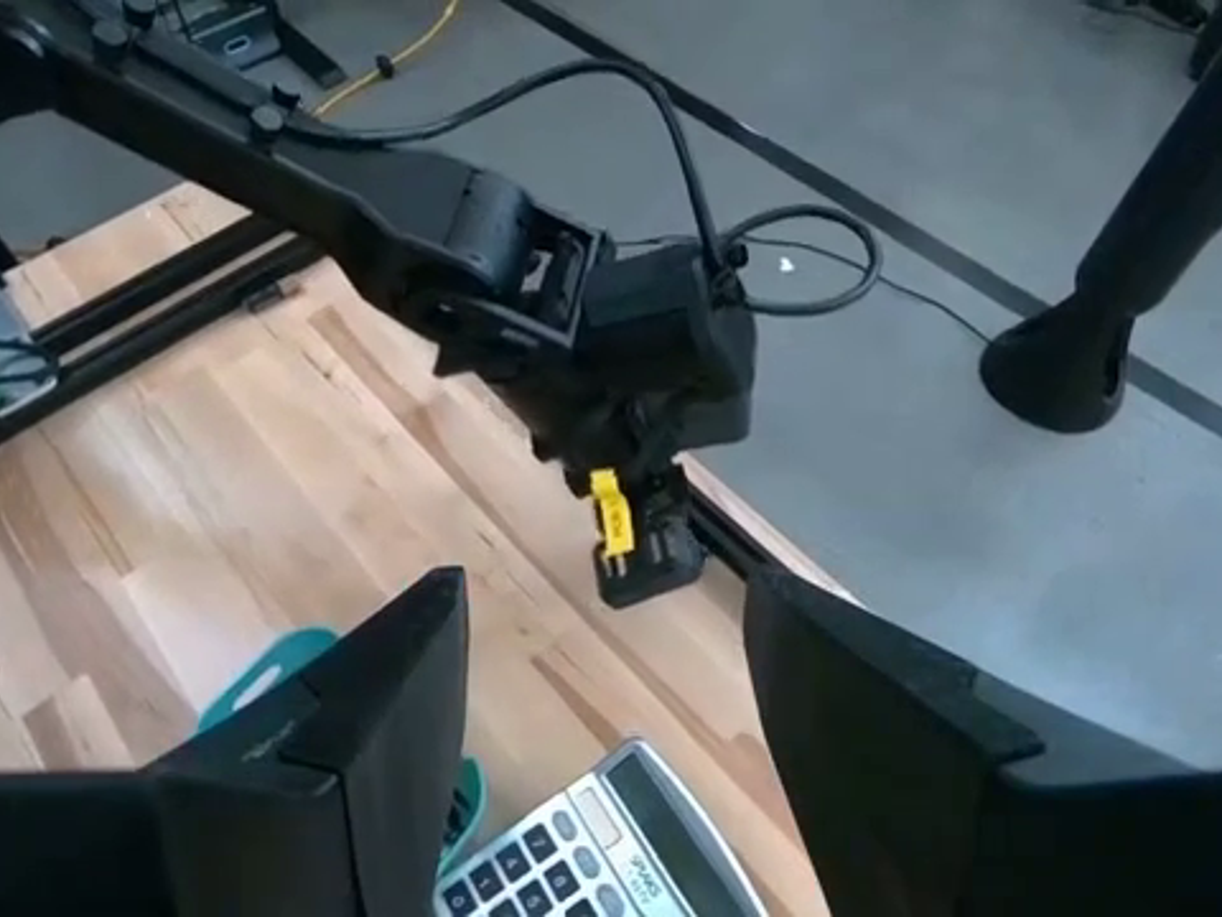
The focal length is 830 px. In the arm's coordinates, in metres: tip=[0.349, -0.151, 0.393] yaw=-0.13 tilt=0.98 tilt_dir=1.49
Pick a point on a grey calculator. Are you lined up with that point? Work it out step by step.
Grey calculator: pixel (617, 852)
Going straight down, the gripper lands: below the image
Gap right in the image ≈ 0.004 m
Gap up in the image ≈ 0.036 m
Image right, in the arm's axes = (cos(yaw), sin(yaw)) = (cos(-0.13), sin(-0.13)) = (0.992, -0.130)
Image up, in the arm's axes = (-sin(yaw), cos(yaw)) = (0.130, 0.992)
Move = gap right × image right + gap up × image up = 0.004 × (0.992, -0.130) + 0.036 × (0.130, 0.992) = (0.009, 0.035) m
New position = tip + move = (0.349, -0.151) + (0.009, 0.035) = (0.358, -0.116) m
Length of the move = √(0.009² + 0.035²) = 0.036 m
Lined up (within 0.02 m)? 0.036 ≥ 0.02, so no
